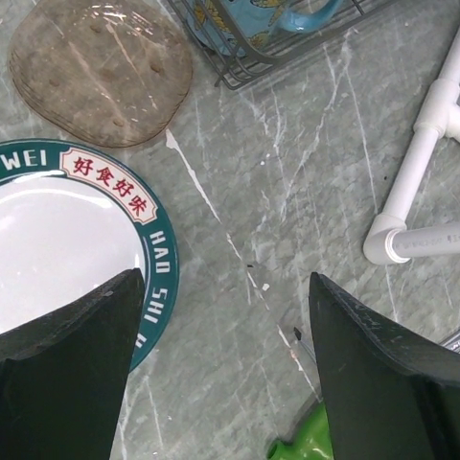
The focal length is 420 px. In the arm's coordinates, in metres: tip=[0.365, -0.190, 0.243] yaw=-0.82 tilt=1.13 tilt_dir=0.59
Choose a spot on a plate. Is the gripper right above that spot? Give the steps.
Plate: pixel (35, 218)
Spot straight below the gripper: (157, 303)
Offset right in the image ≈ -0.097 m
Offset up in the image ≈ 0.063 m
Image right, in the arm's axes = (cos(yaw), sin(yaw)) = (cos(-0.82), sin(-0.82)) = (0.682, -0.731)
Image up, in the arm's axes = (-sin(yaw), cos(yaw)) = (0.731, 0.682)
Move = offset right × image right + offset up × image up = -0.097 × (0.682, -0.731) + 0.063 × (0.731, 0.682) = (-0.020, 0.114) m
New position = tip + move = (0.365, -0.190) + (-0.020, 0.114) = (0.345, -0.076) m
Length of the move = √((-0.020)² + 0.114²) = 0.116 m
Lined up (within 0.02 m)? 0.116 ≥ 0.02, so no
